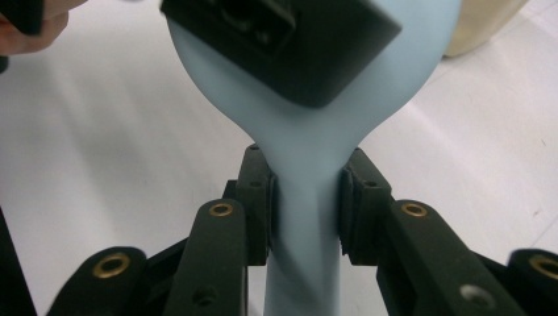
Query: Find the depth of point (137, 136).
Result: ~17.9cm
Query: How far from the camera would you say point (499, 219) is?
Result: ~17.8cm
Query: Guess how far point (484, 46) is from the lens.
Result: ~24.8cm
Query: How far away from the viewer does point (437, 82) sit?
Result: ~22.4cm
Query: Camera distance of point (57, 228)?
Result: ~15.2cm
